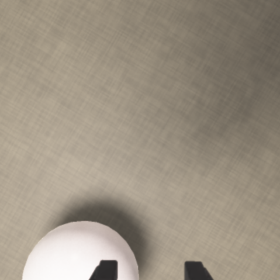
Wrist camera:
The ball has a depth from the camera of 19 centimeters.
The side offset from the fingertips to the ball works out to 4 centimeters left.
